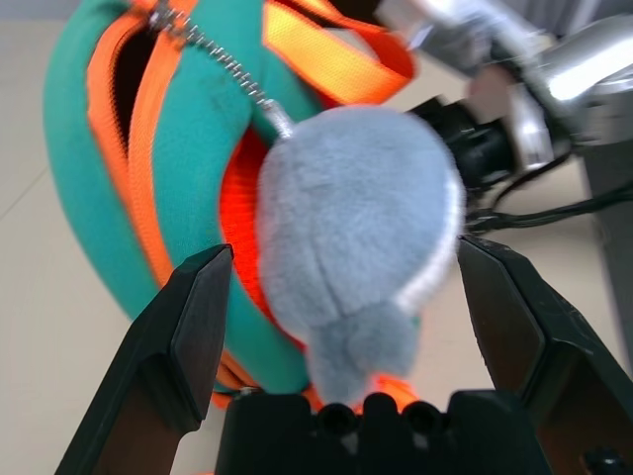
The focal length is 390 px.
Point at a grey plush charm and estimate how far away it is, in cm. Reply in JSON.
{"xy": [361, 207], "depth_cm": 11.4}
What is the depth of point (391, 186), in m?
0.115
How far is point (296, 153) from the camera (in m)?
0.126
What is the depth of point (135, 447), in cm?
7.0
